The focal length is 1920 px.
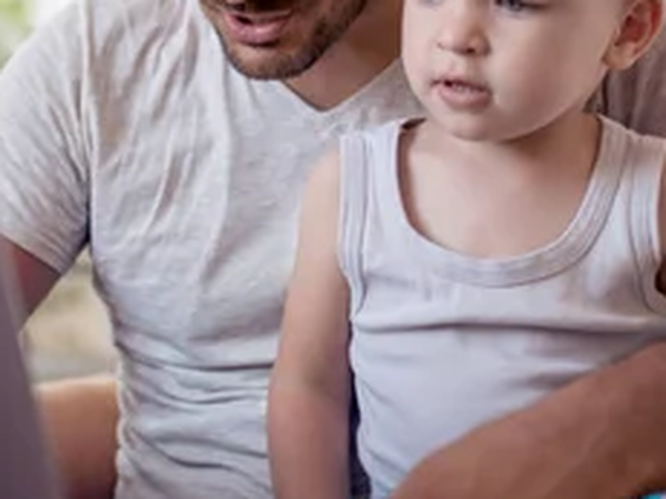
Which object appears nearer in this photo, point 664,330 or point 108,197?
point 664,330

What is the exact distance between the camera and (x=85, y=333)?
7109 millimetres

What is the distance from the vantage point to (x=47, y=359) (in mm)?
6066

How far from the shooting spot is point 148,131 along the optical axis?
167 centimetres

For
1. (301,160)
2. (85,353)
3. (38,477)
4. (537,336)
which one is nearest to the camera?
(38,477)

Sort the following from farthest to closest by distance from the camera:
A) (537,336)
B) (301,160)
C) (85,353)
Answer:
(85,353) → (301,160) → (537,336)

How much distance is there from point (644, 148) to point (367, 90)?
0.99 feet

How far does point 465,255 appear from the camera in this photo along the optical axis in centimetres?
138

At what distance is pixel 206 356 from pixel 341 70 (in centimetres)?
27

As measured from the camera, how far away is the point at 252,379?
5.30ft

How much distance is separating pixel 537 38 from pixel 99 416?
737 mm

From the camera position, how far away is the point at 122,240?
165 cm

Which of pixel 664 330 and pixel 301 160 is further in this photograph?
pixel 301 160

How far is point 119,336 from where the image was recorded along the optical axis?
171 centimetres

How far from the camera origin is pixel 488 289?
136 cm

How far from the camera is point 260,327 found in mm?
1617

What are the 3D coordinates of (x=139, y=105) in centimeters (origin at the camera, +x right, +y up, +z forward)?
(-17, 13, 167)

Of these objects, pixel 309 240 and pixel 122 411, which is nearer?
pixel 309 240

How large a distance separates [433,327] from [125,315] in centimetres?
40

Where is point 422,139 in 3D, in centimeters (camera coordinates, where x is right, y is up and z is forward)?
(7, 8, 145)

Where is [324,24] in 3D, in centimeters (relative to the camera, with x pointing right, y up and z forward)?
(-1, 19, 158)

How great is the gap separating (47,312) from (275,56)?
5342mm

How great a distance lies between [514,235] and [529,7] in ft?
0.54
